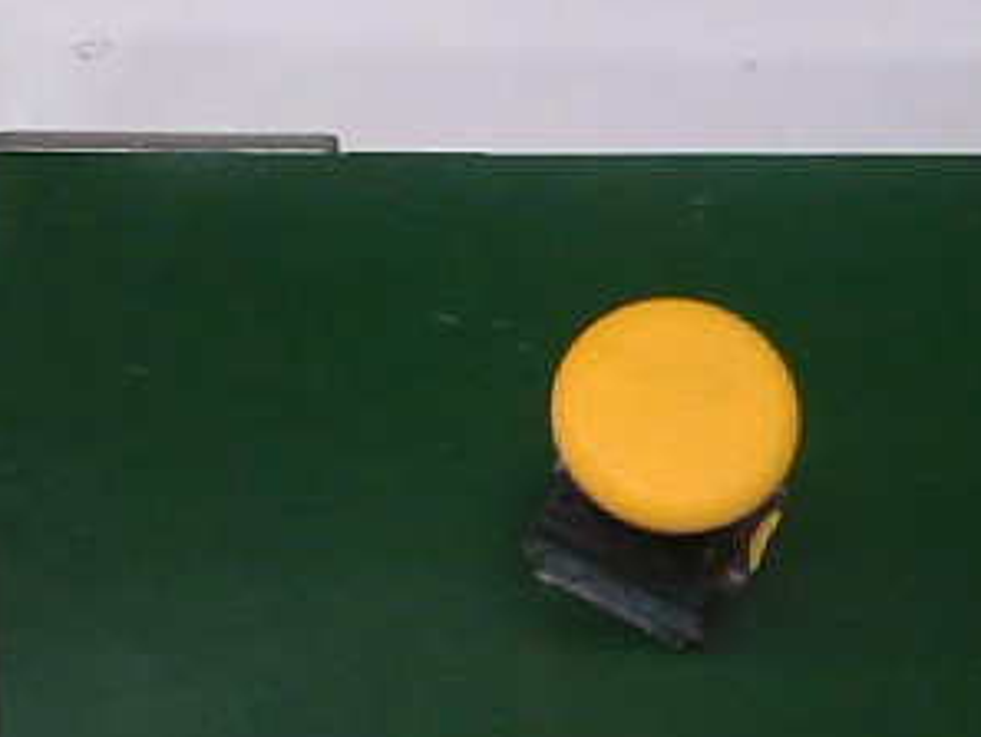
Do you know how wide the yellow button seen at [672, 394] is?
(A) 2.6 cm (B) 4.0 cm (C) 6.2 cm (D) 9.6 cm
B
